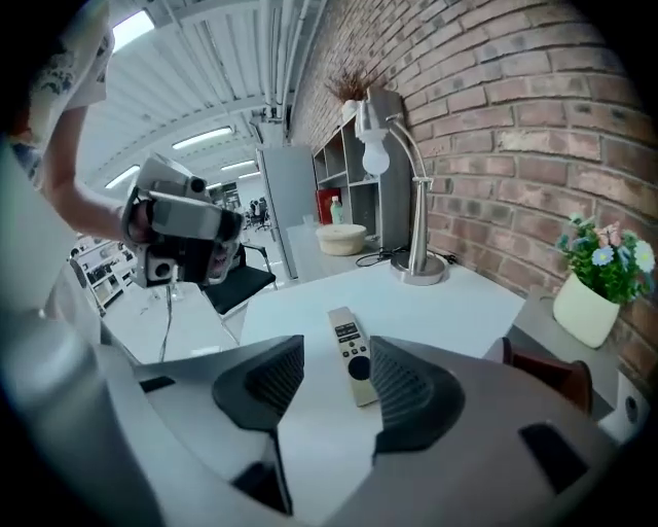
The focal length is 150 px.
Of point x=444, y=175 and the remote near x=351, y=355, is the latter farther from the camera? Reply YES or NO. NO
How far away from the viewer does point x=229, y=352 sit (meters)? 0.063
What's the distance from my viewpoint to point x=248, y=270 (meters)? 1.287
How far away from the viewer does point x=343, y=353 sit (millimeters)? 209
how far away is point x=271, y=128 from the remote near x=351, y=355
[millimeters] 4159
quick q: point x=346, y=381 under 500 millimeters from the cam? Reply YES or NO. YES
